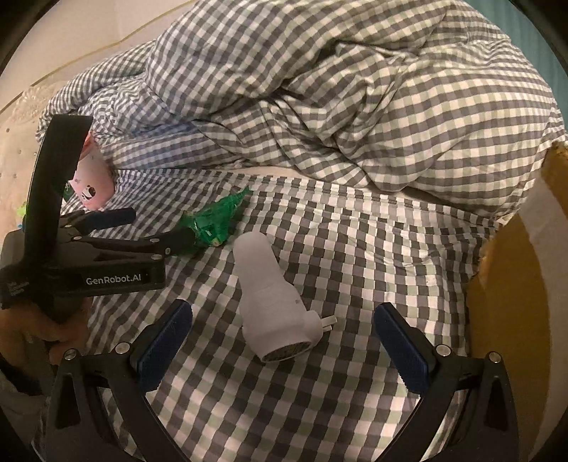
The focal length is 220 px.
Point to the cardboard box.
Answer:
(511, 284)

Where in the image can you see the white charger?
[273, 298]

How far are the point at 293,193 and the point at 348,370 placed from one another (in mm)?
183

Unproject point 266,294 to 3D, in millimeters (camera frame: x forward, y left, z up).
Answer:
(128, 10, -33)

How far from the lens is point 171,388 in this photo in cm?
11.7

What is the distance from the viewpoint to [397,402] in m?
0.099

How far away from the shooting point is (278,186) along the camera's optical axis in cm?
24.9

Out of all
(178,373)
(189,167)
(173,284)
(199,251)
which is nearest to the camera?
(178,373)

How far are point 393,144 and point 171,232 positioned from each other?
0.206m

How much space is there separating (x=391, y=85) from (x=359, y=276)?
174mm

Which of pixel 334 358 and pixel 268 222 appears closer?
pixel 334 358

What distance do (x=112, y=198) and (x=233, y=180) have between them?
0.830 feet

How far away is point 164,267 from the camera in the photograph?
0.114m

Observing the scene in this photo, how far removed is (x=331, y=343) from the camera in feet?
0.446

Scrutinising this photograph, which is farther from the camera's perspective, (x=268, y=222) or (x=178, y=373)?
(x=268, y=222)

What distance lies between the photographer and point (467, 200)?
16.5 centimetres

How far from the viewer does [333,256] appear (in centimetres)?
18.4

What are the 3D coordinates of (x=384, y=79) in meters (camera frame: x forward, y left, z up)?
(0.144, -0.091, 0.143)

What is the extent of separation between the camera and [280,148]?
10.61 inches
